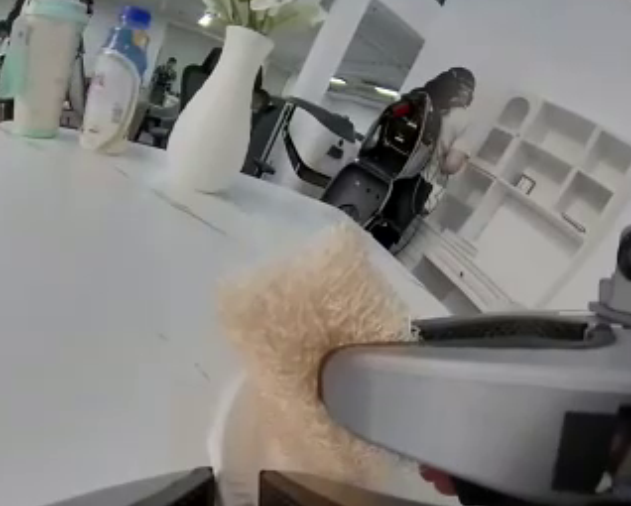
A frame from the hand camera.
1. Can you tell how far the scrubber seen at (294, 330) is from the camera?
I'd say 3.4 in.
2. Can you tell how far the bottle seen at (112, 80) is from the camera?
I'd say 12.3 in.
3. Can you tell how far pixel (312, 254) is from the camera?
I'd say 3.5 in.
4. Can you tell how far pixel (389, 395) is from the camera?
I'd say 2.8 in.
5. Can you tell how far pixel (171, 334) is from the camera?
I'd say 5.7 in.
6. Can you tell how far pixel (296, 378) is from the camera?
I'd say 3.6 in.
